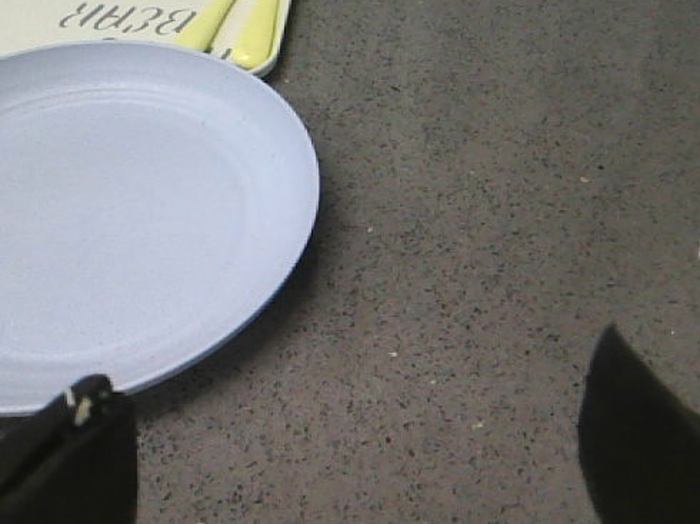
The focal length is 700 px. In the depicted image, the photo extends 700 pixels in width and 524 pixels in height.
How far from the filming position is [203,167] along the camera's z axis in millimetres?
371

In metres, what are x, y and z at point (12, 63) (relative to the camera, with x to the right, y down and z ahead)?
(-0.185, -0.109, 0.379)

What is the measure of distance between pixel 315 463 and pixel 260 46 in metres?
0.264

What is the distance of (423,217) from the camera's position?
1.178ft

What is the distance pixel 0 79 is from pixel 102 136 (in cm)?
6.3

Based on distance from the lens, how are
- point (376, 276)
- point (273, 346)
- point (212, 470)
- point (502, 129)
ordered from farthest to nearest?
point (502, 129) > point (376, 276) > point (273, 346) > point (212, 470)

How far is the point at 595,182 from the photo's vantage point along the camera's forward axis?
38.0 cm

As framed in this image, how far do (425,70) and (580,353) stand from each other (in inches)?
8.21

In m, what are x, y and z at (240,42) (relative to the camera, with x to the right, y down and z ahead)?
(-0.068, -0.138, 0.434)

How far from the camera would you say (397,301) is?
327mm

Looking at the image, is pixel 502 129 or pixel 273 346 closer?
pixel 273 346

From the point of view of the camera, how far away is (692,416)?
94 millimetres

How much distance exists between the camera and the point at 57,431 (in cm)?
9.3

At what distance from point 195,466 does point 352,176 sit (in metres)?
0.172

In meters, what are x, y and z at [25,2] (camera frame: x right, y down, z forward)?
(-0.215, -0.172, 0.457)

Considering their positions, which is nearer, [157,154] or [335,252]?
[335,252]

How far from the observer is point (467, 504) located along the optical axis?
270 millimetres

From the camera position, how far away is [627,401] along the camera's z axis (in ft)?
0.326

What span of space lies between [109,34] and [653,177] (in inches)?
13.25

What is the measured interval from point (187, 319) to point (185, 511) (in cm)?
8.1

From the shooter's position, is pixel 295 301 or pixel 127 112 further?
pixel 127 112

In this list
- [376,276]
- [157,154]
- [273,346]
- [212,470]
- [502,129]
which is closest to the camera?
[212,470]

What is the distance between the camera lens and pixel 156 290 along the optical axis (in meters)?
0.322
